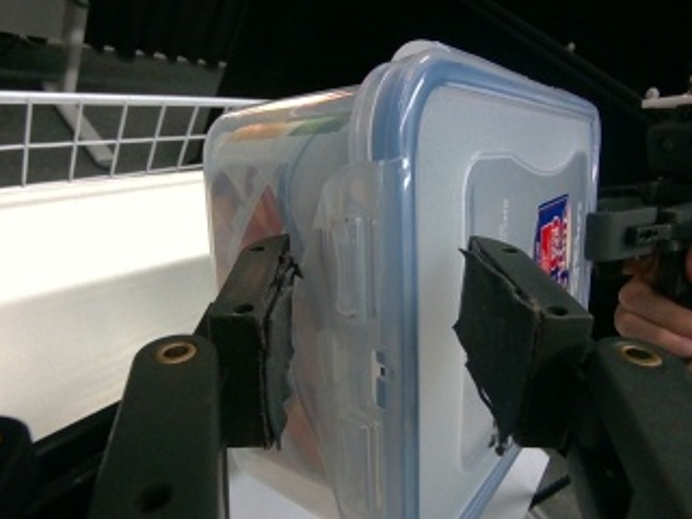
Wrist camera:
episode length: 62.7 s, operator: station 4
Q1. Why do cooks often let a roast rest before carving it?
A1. Resting helps the meat hold on to its juices when it is cut.

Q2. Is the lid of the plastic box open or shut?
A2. Shut

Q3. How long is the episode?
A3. The episode is 62.7 seconds long.

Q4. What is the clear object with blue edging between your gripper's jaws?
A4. It is a plastic storage box with a lid.

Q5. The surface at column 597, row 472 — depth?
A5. 0.067 m or so.

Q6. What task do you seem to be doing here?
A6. Gripping or handling a plastic box

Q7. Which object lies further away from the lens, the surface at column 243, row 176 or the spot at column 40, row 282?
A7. The spot at column 40, row 282 sits farther back.

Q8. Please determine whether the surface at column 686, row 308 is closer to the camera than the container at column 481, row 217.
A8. nope

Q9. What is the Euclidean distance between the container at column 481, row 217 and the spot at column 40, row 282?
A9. Straight line: 0.202 m.

